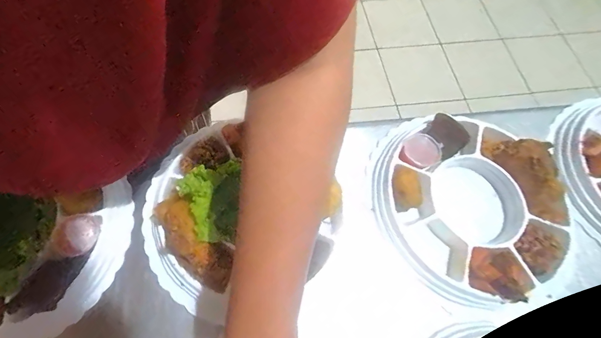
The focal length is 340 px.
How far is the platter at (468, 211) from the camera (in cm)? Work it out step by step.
Edge pixels: (370, 208), (567, 208)
Actual size ≈ 21.8 cm
Apparent size = 567 − 370 = 197 px
Distance from the camera = focal length × actual size / apparent size = 340 × 21.8 / 197 = 37.6 cm
